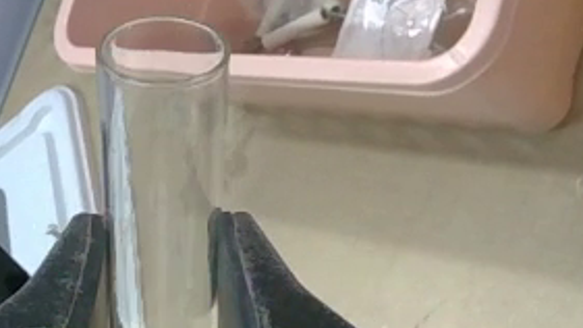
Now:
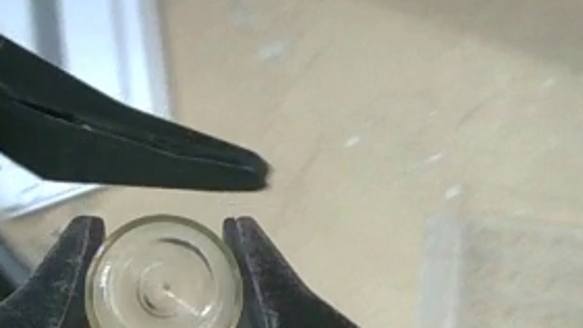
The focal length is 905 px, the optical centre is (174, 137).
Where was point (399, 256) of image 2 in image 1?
out of view
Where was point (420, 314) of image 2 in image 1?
out of view
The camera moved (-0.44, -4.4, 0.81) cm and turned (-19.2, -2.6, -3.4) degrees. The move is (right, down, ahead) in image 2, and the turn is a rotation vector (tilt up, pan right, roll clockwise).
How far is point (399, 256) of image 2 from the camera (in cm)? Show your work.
Same point in image 1: out of view, so can't triangulate
Estimated depth ≈ 50.9 cm
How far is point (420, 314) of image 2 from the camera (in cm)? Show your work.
Same point in image 1: out of view, so can't triangulate
Estimated depth ≈ 49.7 cm
